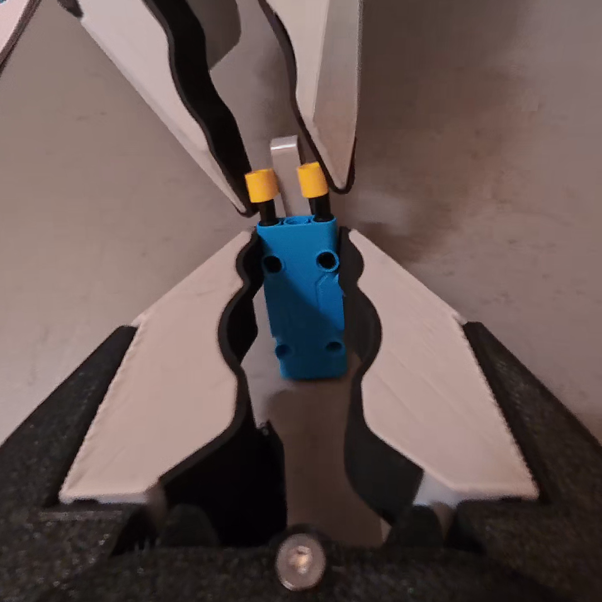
<question>What's the distance from my viewpoint to the blue block at 304,306?
a: 13.9 cm
b: 59.6 cm
c: 123.6 cm
d: 28.8 cm</question>
<answer>a</answer>
<question>From the camera, how far is the worktop at 496,141?
a: 9.9 cm
b: 18.8 cm
c: 68.7 cm
d: 36.0 cm</question>
<answer>b</answer>
<question>What's the 3D distance the blue block at 304,306 to the worktop at 496,141?
a: 12.0 cm
b: 2.8 cm
c: 24.9 cm
d: 5.8 cm</question>
<answer>a</answer>
<question>Distance of the point at 397,163 from the lens?
a: 18.7 cm
b: 11.0 cm</question>
<answer>a</answer>
<question>Estimate the distance between the camera and the point at 204,125.
a: 20.0 cm
b: 11.2 cm
c: 6.3 cm
d: 35.4 cm</question>
<answer>b</answer>
<question>How much greater is the camera distance to the point at 464,243 than to the point at 140,85?
a: 3.9 cm
b: 6.1 cm
c: 2.6 cm</question>
<answer>b</answer>
<question>Please report the distance between the lens and the point at 571,560.
a: 5.7 cm
b: 9.3 cm
c: 15.2 cm
d: 24.7 cm</question>
<answer>a</answer>
<question>Quick one: depth of the point at 97,405?
a: 7.7 cm
b: 3.7 cm</question>
<answer>a</answer>
